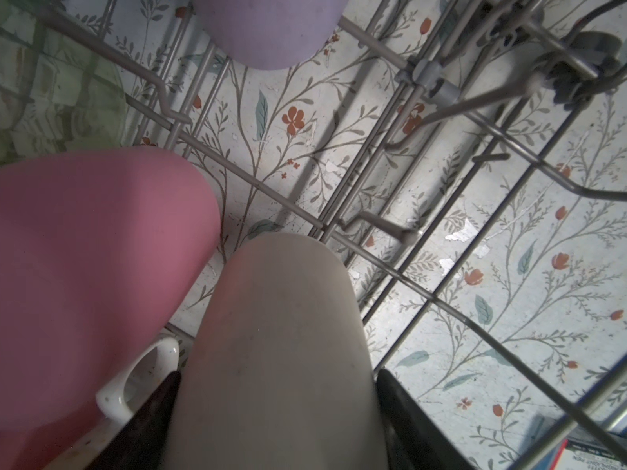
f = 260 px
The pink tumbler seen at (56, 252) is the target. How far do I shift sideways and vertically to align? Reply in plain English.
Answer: For a straight-on approach to the pink tumbler seen at (56, 252), shift the end effector 4.7 centimetres left and 5.9 centimetres up.
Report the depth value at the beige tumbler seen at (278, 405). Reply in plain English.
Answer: The distance between the lens and the beige tumbler seen at (278, 405) is 6.4 centimetres.
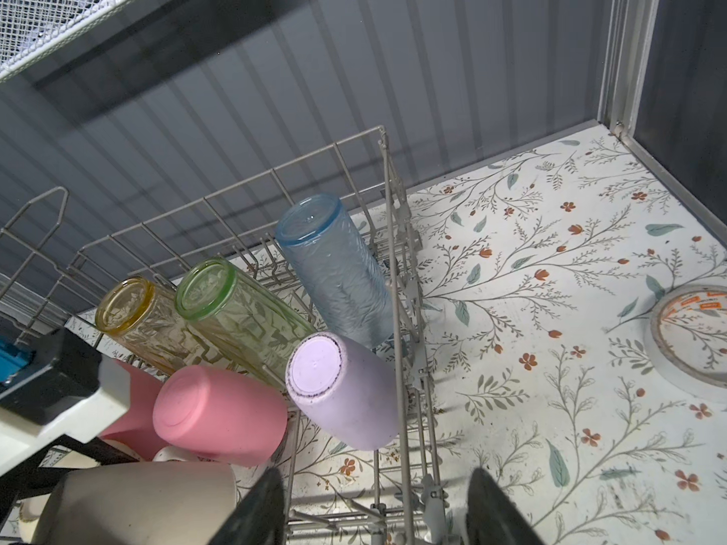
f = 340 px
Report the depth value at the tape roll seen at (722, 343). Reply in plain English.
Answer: The distance between the lens and the tape roll seen at (722, 343) is 28.8 centimetres.
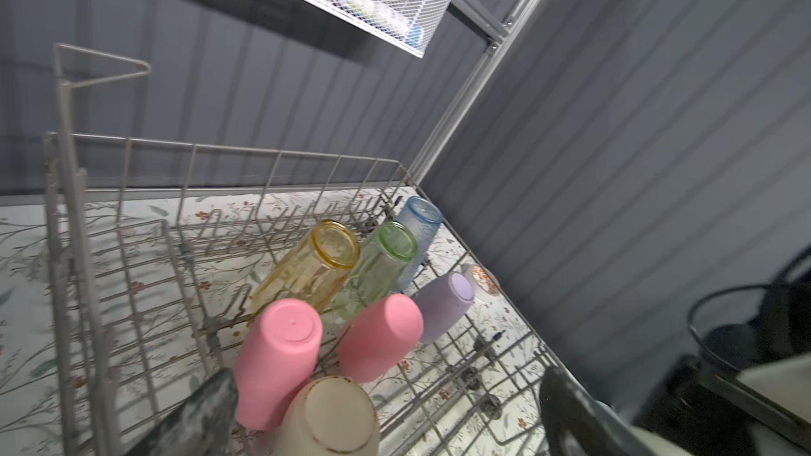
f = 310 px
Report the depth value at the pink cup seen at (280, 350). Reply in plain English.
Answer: The distance between the lens and the pink cup seen at (280, 350) is 27.2 centimetres.
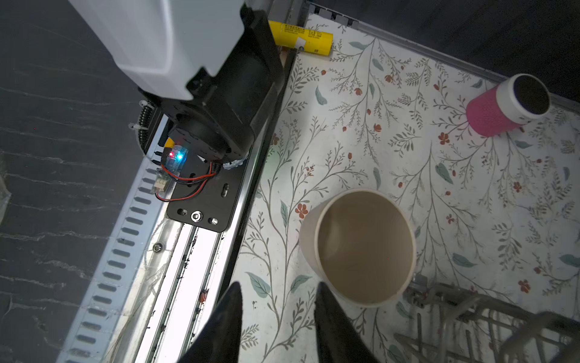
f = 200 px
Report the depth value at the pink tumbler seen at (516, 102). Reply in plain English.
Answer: The distance between the lens and the pink tumbler seen at (516, 102) is 25.7 centimetres.
